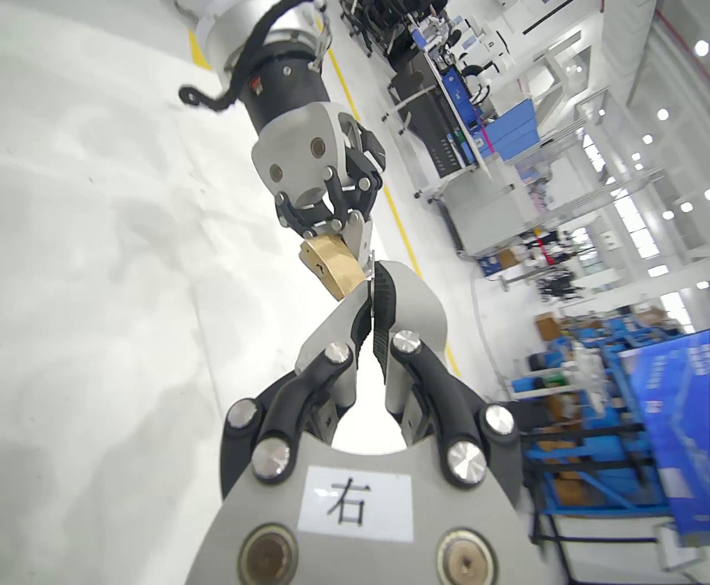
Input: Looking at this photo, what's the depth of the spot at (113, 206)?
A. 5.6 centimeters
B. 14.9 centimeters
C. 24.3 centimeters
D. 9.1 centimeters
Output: C. 24.3 centimeters
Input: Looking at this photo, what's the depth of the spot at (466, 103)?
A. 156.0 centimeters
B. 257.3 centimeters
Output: B. 257.3 centimeters
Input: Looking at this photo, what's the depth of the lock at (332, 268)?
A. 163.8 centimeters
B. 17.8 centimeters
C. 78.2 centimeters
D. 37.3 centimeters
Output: B. 17.8 centimeters
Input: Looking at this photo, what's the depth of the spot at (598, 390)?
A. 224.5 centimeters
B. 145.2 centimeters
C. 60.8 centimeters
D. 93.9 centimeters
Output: A. 224.5 centimeters
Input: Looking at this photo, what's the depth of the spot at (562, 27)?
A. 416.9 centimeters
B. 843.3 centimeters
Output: A. 416.9 centimeters
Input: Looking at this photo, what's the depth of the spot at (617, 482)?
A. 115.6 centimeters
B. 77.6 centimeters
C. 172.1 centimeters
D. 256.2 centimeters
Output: C. 172.1 centimeters
